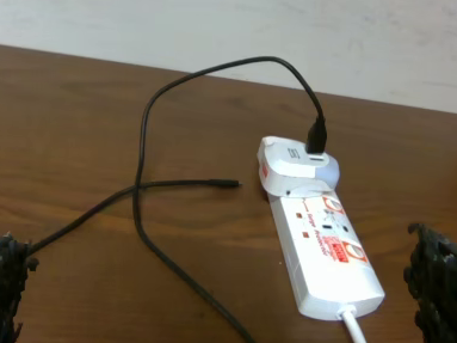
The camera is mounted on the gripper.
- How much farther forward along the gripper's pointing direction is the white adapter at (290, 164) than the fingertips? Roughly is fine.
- about 9 inches
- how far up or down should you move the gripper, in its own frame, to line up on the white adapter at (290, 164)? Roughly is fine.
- 4 inches down
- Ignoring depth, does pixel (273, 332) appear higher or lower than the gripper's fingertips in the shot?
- lower
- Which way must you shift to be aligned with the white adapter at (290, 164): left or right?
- right
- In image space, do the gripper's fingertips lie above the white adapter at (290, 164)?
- no
